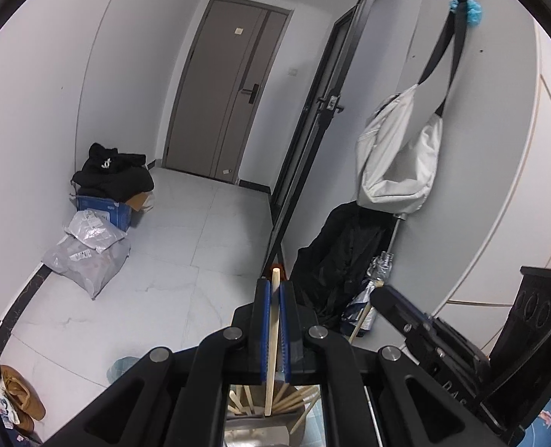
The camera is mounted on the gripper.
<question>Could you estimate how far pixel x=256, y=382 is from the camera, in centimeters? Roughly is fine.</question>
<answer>7</answer>
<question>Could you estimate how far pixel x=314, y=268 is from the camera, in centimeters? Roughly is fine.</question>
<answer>62</answer>
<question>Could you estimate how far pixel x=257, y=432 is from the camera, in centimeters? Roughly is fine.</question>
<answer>24</answer>
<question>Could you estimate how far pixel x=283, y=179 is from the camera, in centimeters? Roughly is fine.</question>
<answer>234</answer>
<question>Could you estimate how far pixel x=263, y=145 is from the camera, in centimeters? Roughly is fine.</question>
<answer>237</answer>
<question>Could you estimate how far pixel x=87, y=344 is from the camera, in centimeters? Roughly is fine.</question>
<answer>59</answer>
